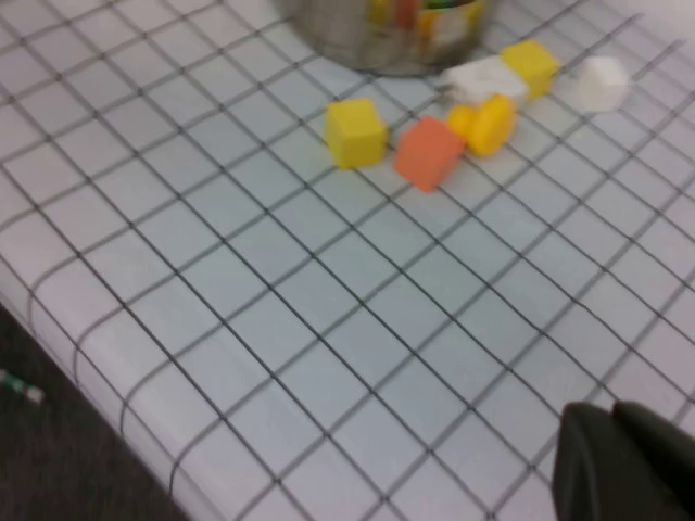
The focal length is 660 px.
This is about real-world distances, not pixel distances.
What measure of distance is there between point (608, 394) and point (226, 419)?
246 millimetres

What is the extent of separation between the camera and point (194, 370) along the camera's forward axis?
0.404m

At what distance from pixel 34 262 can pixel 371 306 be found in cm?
22.0

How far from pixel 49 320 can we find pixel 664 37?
59.5 centimetres

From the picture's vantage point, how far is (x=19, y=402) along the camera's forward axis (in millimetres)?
1209

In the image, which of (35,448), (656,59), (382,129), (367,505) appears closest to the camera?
(367,505)

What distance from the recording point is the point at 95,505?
113.9 centimetres

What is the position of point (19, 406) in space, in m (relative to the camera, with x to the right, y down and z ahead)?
(-0.592, 0.239, 1.206)

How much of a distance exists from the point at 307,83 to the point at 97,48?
0.167 meters

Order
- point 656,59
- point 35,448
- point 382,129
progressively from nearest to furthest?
1. point 382,129
2. point 656,59
3. point 35,448

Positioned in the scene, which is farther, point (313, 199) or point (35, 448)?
point (35, 448)

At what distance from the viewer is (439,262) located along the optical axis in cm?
46.8

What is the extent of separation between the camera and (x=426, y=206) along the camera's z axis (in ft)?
1.612

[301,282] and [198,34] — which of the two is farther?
[198,34]

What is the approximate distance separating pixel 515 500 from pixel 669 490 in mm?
323

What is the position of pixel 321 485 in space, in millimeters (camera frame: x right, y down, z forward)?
(-14, 121, 380)

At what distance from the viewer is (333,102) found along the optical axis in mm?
531

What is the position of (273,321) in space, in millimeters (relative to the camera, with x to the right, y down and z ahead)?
(-47, 31, 427)

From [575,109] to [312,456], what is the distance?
376 millimetres

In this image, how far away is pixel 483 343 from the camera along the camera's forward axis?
0.440m

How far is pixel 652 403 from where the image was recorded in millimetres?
436

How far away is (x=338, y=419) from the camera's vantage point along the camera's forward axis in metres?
0.400
